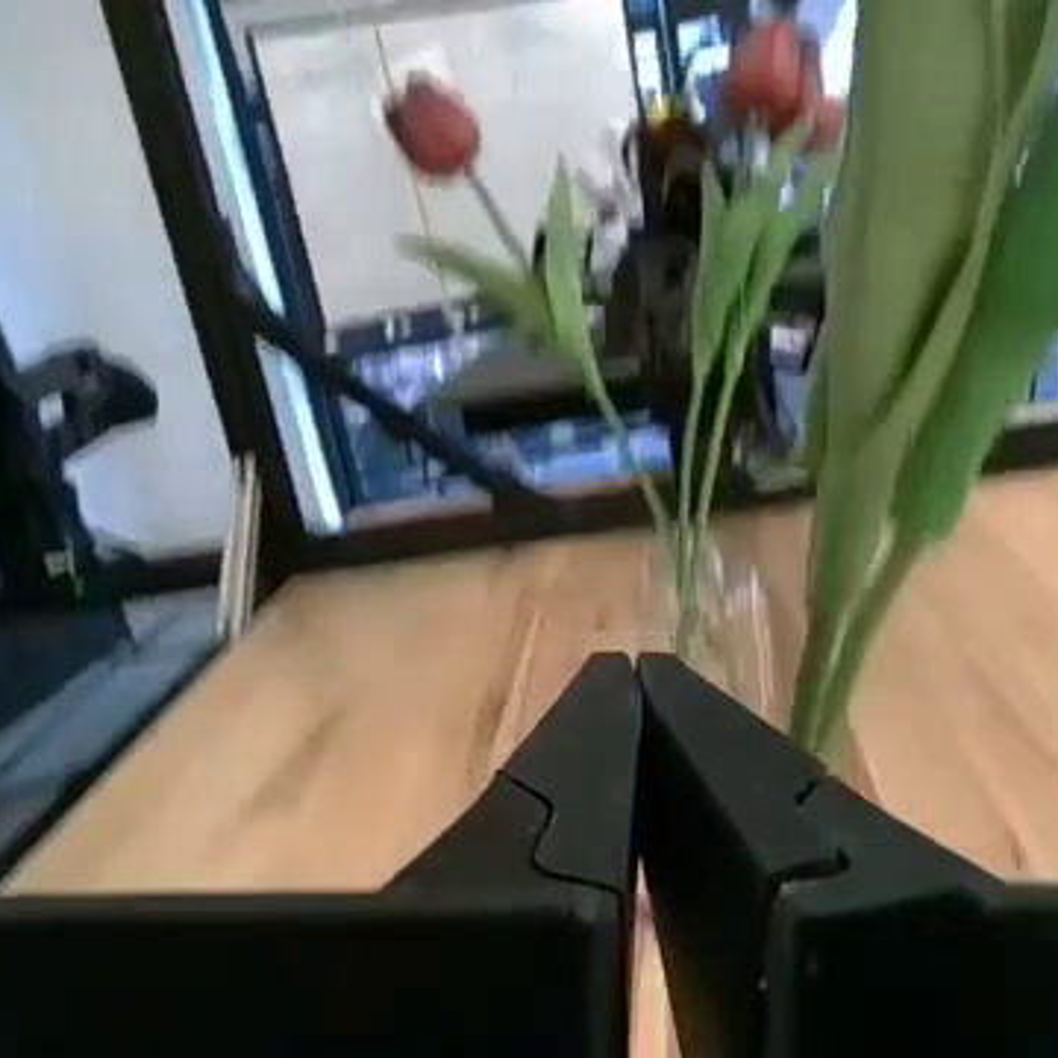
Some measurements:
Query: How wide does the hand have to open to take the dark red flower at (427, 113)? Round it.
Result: 0.04m
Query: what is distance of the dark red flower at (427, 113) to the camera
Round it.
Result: 0.43m
